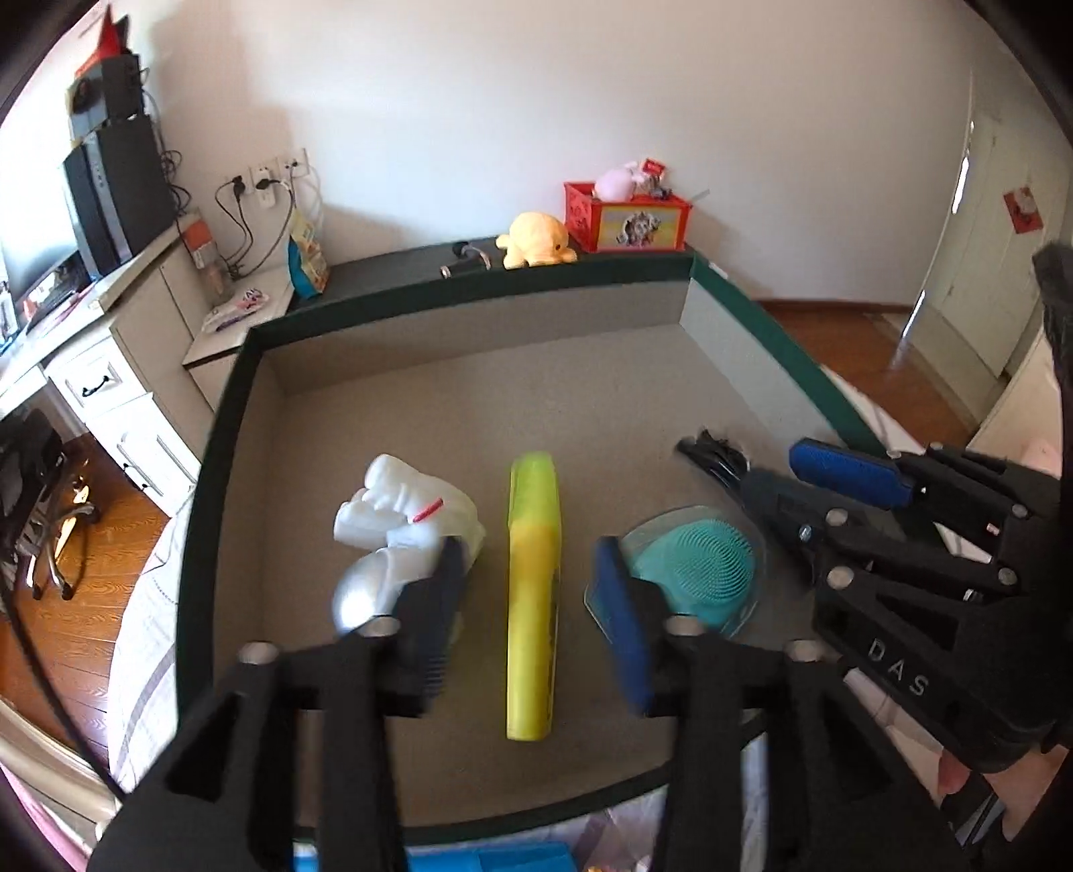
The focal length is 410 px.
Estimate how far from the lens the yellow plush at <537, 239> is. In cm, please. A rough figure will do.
Close to 91 cm.
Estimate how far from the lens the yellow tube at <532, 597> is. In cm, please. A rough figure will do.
Close to 13 cm.
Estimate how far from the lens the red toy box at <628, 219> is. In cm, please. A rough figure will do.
Close to 99 cm.
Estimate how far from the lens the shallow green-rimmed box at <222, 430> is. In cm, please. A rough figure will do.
Close to 15 cm.
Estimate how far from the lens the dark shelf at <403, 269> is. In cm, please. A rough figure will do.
Close to 99 cm.
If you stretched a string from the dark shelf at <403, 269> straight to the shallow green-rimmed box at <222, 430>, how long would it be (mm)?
They're about 976 mm apart.
